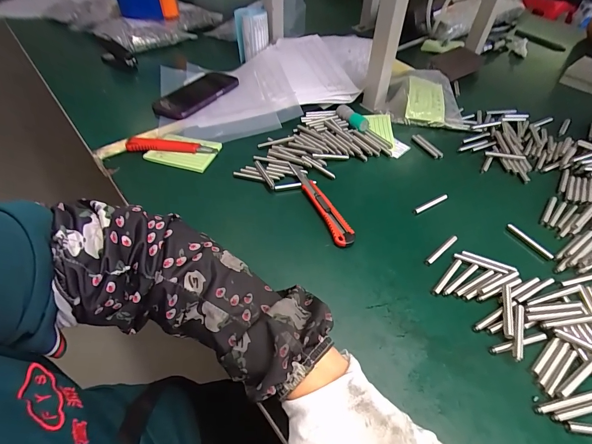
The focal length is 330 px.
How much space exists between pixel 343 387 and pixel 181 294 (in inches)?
5.46

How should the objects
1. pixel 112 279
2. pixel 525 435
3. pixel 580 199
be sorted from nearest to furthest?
pixel 112 279
pixel 525 435
pixel 580 199

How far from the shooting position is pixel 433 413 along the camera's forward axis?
0.27 metres

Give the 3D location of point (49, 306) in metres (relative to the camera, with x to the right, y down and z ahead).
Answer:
(-0.165, 0.056, 0.217)

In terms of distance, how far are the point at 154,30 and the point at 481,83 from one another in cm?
77.8

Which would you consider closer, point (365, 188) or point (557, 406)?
point (557, 406)

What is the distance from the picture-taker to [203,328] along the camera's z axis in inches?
9.81

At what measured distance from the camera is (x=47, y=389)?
0.22 m

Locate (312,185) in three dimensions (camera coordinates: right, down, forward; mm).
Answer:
(22, -50, 444)

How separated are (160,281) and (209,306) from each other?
0.04 metres

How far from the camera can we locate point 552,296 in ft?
1.11

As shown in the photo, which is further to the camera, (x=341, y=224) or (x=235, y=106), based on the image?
(x=235, y=106)

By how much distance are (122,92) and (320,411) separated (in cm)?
83.4

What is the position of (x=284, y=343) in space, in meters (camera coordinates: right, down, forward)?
(-0.008, 0.084, 0.224)

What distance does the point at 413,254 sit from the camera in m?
0.38

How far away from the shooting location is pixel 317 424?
0.730ft

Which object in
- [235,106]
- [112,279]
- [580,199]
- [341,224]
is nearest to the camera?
[112,279]

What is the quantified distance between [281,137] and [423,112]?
0.827 feet

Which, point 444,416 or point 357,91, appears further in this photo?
point 357,91

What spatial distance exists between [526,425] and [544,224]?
0.848 feet

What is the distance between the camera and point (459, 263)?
372 millimetres

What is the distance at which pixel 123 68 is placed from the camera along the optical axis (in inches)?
28.80

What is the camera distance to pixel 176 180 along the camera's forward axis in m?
0.47
